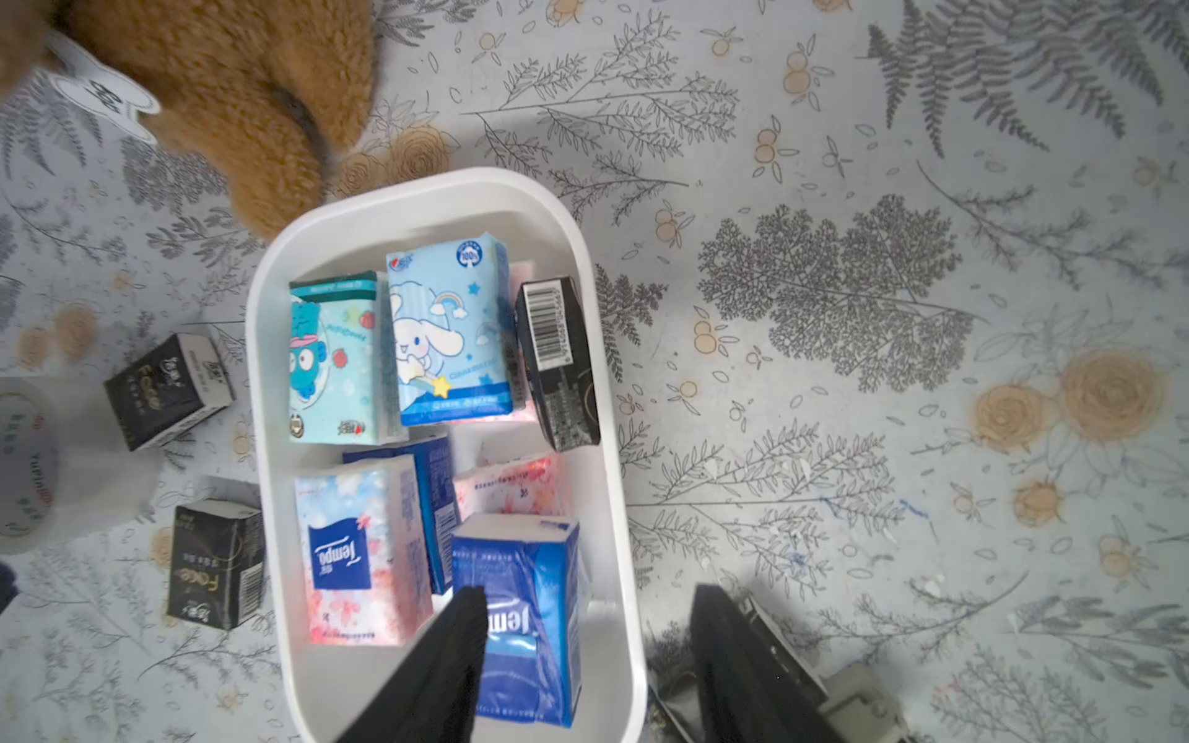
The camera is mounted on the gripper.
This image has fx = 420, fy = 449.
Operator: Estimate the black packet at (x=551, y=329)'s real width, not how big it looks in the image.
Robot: 0.025 m
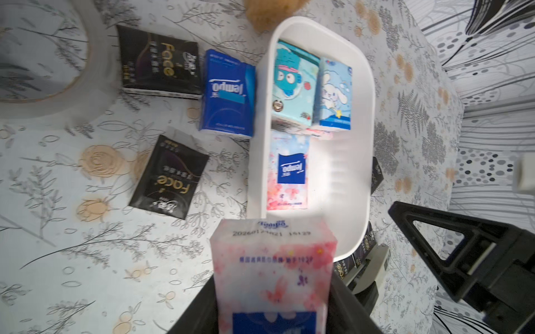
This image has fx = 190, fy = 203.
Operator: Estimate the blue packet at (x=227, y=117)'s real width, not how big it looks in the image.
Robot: 0.050 m
